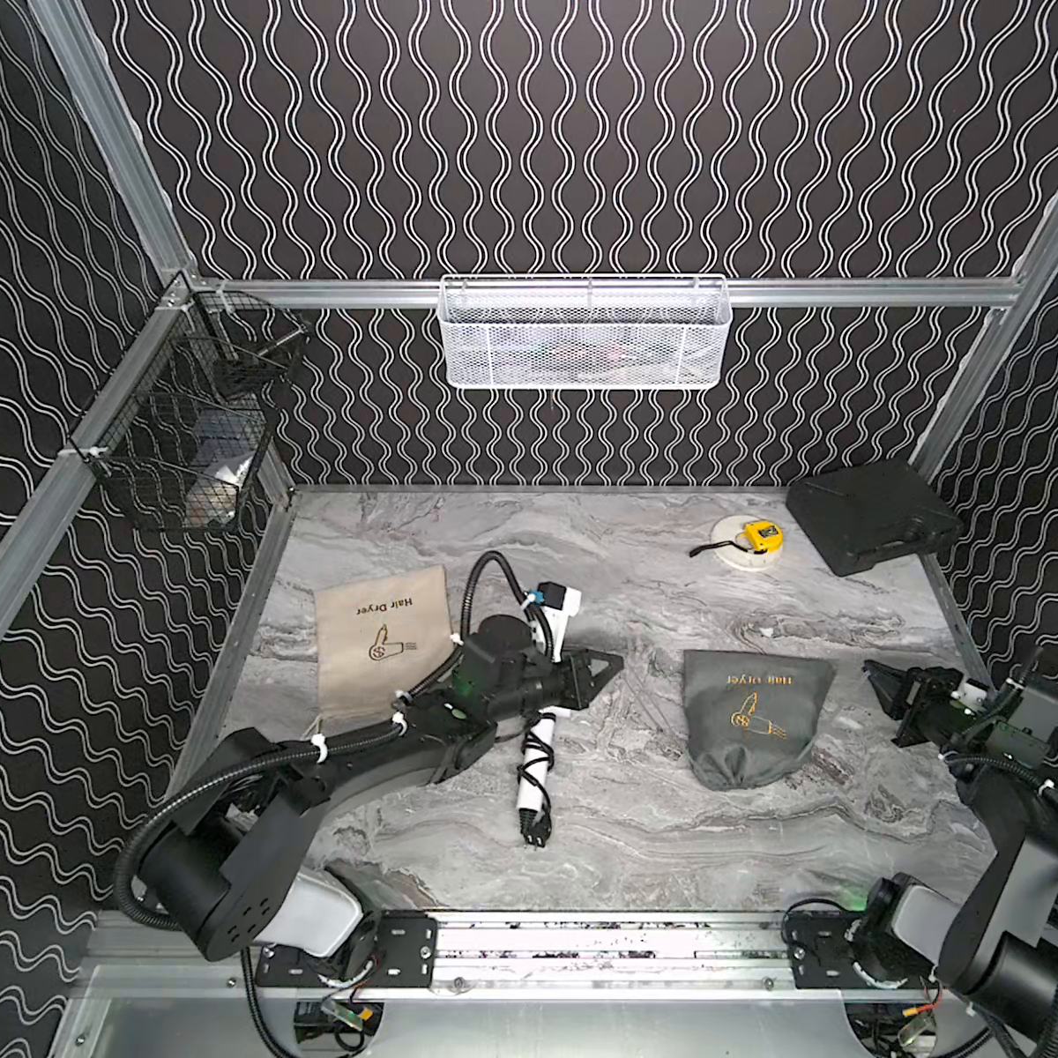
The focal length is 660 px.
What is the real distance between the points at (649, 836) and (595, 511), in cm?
57.2
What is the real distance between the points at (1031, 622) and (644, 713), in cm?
56.2
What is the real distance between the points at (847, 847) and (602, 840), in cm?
31.3
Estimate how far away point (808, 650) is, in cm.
101.6
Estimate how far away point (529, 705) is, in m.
0.728
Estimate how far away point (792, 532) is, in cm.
116.7
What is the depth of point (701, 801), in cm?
87.4
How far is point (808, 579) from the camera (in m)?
1.111
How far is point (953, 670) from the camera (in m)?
0.775
